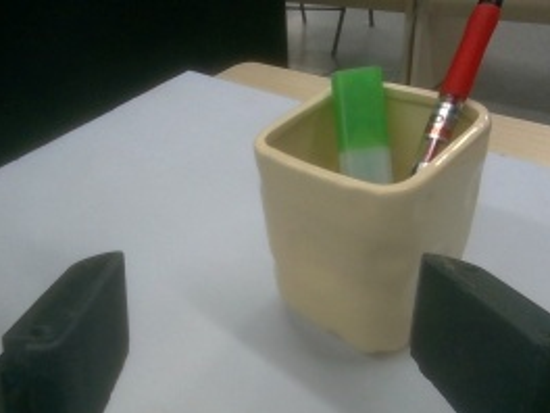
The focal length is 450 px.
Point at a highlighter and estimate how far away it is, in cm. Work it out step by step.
Location: (357, 84)
Endpoints: (335, 129), (385, 124)
Size in pixels = √((385 - 335)² + (129 - 124)²) = 50 px
Real size ≈ 2.4 cm
Distance = focal length · real size / size in pixels = 450 · 2.4 / 50 = 21.6 cm
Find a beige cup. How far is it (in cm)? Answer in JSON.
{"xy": [353, 228], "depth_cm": 18.3}
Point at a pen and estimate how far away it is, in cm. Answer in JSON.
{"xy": [457, 84], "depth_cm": 19.6}
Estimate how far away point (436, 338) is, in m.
0.09
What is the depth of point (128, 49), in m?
1.01
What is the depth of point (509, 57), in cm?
193.3
